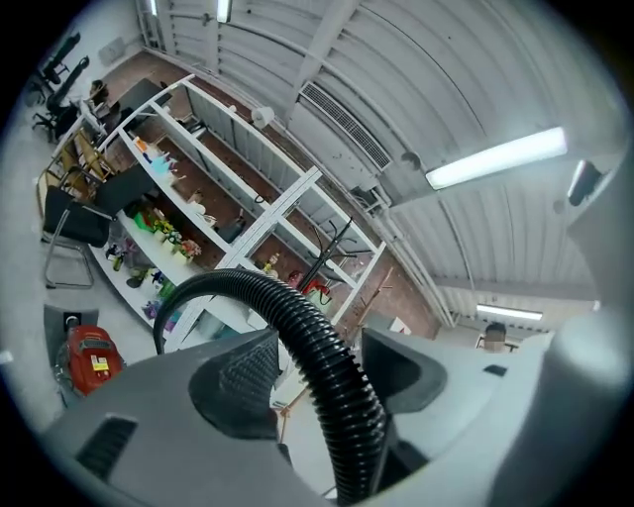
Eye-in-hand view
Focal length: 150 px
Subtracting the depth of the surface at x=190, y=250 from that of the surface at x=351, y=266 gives 0.62 metres.
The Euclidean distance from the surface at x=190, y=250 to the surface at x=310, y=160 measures 1.85 metres.
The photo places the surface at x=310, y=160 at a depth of 1.93 metres.
